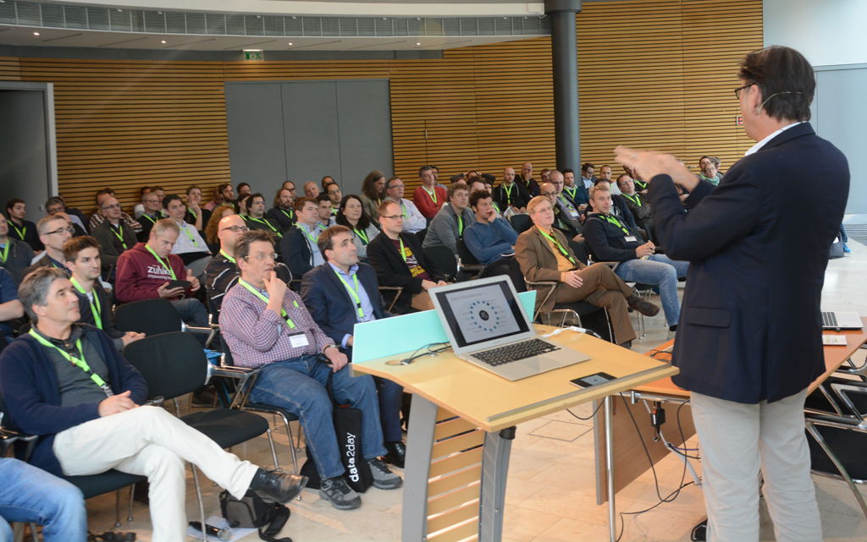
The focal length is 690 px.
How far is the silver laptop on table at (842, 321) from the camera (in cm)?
329.7
